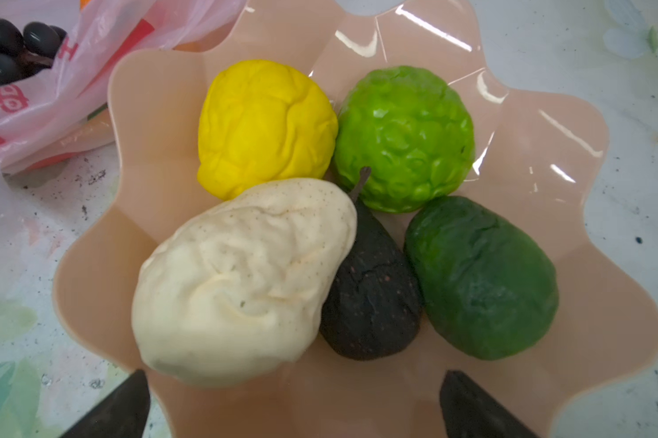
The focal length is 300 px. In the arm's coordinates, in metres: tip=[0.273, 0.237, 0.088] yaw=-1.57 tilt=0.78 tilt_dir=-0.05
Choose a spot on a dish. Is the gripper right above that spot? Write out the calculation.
Dish: pixel (549, 146)
Where the gripper would land: (285, 360)
Gap right in the image ≈ 0.141 m
Gap up in the image ≈ 0.104 m
Image right, in the arm's axes = (cos(yaw), sin(yaw)) = (cos(-1.57), sin(-1.57)) = (0.001, -1.000)
Image up, in the arm's axes = (-sin(yaw), cos(yaw)) = (1.000, 0.001)
Move = gap right × image right + gap up × image up = 0.141 × (0.001, -1.000) + 0.104 × (1.000, 0.001) = (0.104, -0.141) m
New position = tip + move = (0.273, 0.237) + (0.104, -0.141) = (0.377, 0.096) m
Distance to move = √(0.104² + (-0.141)²) = 0.175 m
Lined up (within 0.02 m)? 0.175 ≥ 0.02, so no
